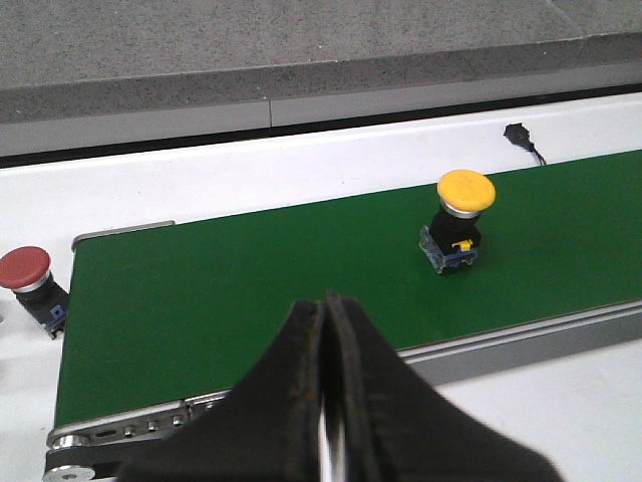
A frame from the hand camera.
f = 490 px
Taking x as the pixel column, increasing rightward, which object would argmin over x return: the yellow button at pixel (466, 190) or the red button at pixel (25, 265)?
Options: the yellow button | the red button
the red button

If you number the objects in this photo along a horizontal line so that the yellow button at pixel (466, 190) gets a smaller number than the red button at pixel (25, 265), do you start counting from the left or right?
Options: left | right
right

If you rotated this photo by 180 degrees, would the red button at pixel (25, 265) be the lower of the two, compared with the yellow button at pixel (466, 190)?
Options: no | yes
no

